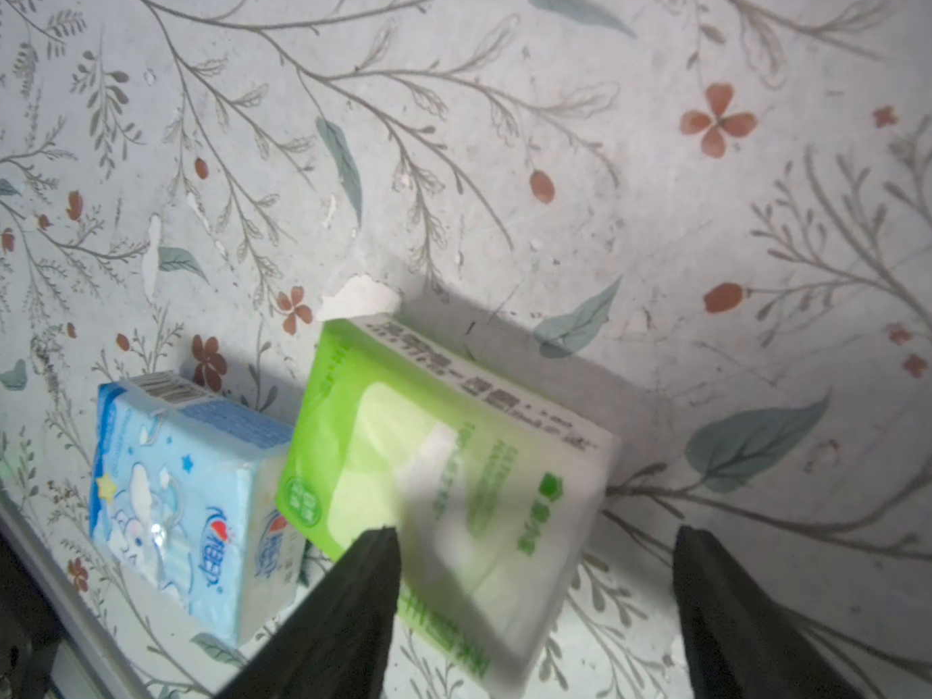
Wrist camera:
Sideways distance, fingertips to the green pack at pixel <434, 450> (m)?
0.021 metres left

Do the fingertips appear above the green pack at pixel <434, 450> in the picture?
no

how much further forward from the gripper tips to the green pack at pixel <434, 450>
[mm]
9 millimetres

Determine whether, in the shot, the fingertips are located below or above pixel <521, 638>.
above

